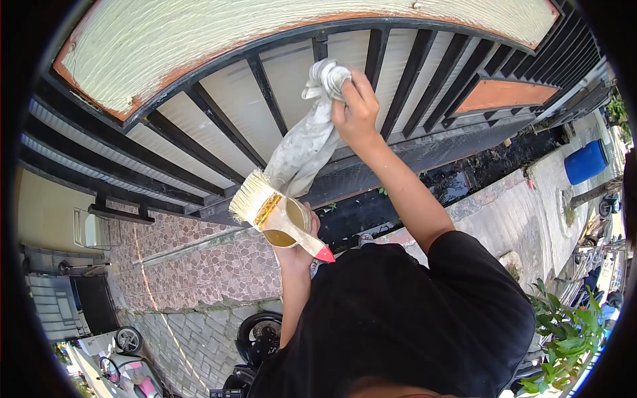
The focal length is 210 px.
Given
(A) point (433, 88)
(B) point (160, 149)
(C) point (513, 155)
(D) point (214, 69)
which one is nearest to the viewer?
(D) point (214, 69)

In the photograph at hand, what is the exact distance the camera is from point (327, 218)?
6.045 ft

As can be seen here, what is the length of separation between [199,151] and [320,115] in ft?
0.943

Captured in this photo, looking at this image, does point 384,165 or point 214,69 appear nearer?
point 214,69

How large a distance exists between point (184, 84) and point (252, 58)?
0.334ft

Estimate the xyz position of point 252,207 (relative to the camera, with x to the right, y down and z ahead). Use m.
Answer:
(-0.116, 0.013, 0.307)

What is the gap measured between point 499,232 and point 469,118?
4.440ft

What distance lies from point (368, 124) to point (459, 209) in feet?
5.158

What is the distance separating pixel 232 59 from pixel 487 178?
2443mm

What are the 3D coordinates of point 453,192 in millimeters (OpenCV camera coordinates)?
(1292, -75, 1798)

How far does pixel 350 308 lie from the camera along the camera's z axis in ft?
0.909

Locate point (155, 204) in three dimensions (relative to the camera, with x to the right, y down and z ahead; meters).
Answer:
(-0.563, 0.017, 0.499)

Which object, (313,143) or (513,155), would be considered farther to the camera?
(513,155)

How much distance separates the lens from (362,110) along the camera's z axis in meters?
0.275

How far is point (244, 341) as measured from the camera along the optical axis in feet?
3.499

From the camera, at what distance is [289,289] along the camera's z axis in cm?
40.4

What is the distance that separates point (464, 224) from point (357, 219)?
3.161 feet

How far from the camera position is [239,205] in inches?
12.15

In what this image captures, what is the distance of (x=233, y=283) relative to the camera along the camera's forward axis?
1.401 m

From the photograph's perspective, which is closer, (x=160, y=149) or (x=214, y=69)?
(x=214, y=69)

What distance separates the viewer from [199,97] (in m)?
0.243

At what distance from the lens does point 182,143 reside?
319mm

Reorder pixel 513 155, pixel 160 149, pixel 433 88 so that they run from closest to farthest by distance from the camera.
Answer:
pixel 160 149
pixel 433 88
pixel 513 155
